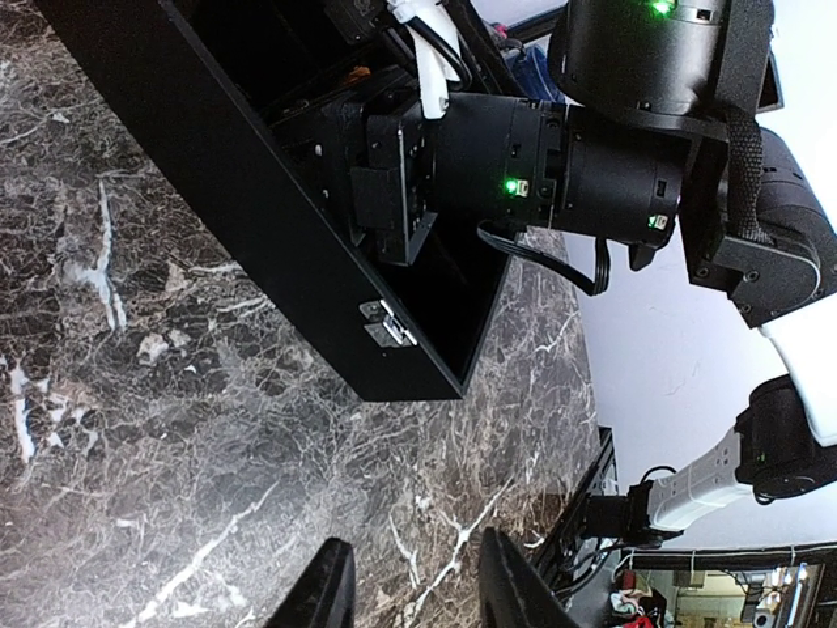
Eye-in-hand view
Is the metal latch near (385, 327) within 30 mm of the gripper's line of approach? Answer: Yes
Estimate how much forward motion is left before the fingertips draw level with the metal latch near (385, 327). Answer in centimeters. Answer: About 12 cm
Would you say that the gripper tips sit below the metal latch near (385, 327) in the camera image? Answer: Yes
